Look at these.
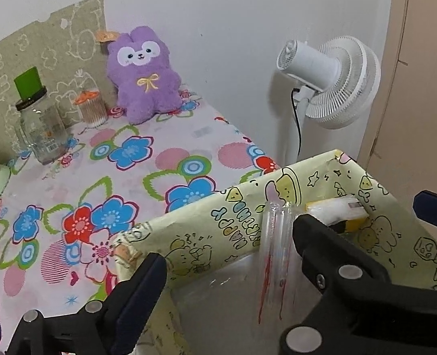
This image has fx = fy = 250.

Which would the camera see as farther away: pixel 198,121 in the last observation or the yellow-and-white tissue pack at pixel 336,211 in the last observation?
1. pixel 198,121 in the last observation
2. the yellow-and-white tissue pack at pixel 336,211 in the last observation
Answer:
1
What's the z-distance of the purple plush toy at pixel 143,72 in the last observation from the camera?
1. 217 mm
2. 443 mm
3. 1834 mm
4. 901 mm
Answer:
2
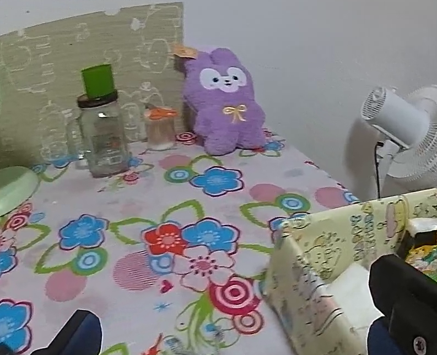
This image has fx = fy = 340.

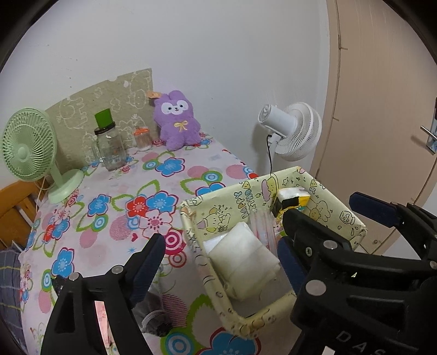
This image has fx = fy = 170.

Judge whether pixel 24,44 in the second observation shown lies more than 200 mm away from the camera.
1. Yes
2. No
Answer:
1
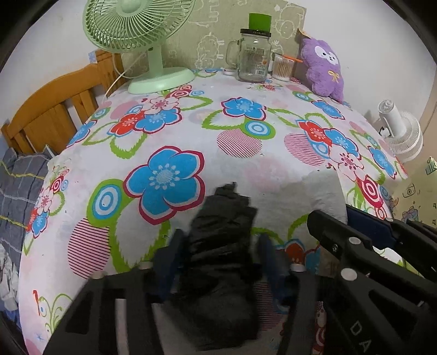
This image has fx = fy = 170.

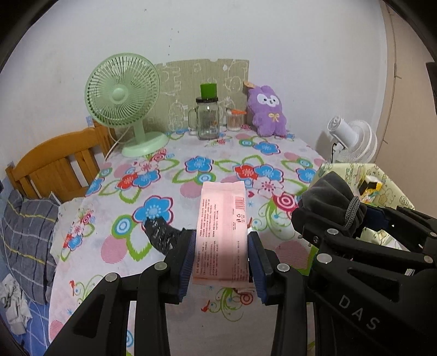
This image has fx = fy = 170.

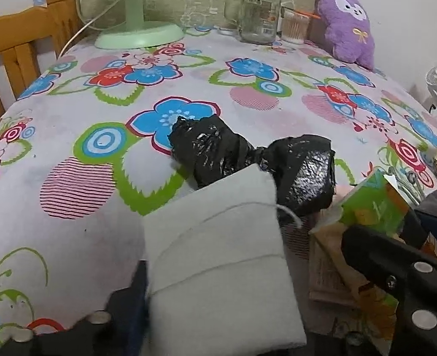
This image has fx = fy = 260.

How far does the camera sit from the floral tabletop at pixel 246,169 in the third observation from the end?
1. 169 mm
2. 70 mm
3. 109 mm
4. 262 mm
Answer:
1
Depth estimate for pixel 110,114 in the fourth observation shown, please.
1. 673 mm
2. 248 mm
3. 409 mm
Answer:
2
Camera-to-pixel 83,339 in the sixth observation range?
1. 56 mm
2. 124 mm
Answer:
1
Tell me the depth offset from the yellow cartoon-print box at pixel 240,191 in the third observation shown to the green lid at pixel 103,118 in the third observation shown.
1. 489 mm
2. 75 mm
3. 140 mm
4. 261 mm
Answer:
3
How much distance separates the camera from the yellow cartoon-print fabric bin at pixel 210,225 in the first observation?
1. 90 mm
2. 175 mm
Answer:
2
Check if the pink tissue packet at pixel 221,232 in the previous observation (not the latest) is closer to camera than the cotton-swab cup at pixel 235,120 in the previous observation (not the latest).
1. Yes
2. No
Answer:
1
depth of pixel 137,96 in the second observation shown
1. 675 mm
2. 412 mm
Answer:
1
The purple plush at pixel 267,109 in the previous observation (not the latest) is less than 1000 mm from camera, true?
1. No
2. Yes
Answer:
2
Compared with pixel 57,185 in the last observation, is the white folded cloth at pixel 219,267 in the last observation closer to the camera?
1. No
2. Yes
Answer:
2
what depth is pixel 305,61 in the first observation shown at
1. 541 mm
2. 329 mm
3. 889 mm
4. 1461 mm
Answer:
1
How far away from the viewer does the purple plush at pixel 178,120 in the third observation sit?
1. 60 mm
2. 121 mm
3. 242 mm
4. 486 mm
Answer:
4
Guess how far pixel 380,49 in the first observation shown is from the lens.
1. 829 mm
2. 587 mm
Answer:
1
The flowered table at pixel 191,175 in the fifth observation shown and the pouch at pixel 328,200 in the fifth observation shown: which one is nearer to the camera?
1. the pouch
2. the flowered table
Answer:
1
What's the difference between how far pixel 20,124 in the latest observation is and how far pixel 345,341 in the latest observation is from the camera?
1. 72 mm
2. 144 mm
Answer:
2
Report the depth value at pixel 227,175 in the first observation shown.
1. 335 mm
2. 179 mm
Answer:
1
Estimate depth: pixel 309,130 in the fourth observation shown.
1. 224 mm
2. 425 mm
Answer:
1
